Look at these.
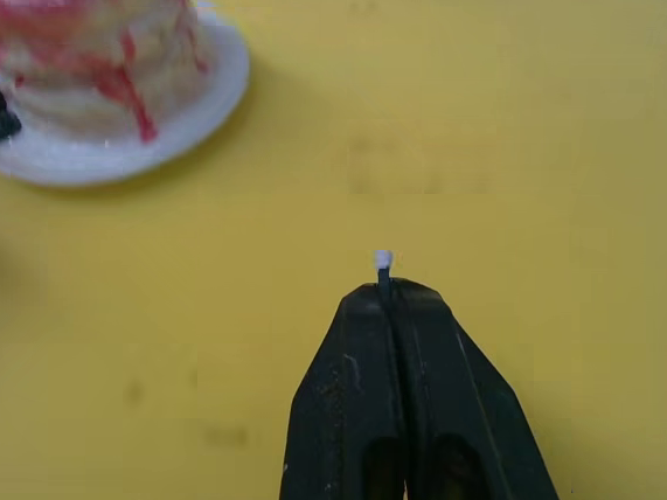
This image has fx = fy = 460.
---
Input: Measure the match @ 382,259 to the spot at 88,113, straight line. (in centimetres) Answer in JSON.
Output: {"result_cm": 12.5}
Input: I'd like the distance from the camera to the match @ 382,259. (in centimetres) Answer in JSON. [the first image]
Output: {"result_cm": 12.0}
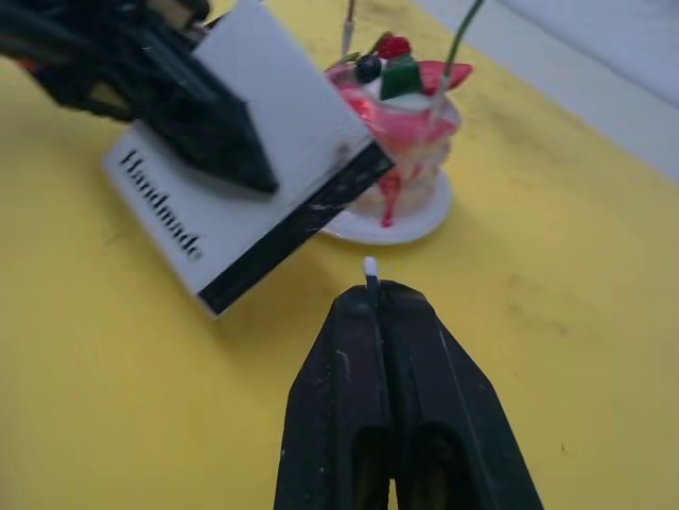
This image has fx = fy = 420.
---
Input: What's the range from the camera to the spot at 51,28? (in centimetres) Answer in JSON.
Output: {"result_cm": 13.0}
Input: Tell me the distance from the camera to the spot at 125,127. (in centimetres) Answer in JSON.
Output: {"result_cm": 25.9}
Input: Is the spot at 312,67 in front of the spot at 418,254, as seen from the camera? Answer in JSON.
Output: {"result": true}
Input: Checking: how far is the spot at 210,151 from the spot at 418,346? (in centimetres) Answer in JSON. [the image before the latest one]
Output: {"result_cm": 14.8}
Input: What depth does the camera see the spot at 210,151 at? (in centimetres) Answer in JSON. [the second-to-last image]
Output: {"result_cm": 19.1}
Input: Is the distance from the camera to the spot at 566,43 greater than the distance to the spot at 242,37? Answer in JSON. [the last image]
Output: {"result": true}
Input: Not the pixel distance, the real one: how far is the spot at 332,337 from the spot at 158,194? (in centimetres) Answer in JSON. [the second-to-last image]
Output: {"result_cm": 13.0}
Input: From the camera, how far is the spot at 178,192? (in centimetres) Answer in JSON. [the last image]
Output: {"result_cm": 14.8}
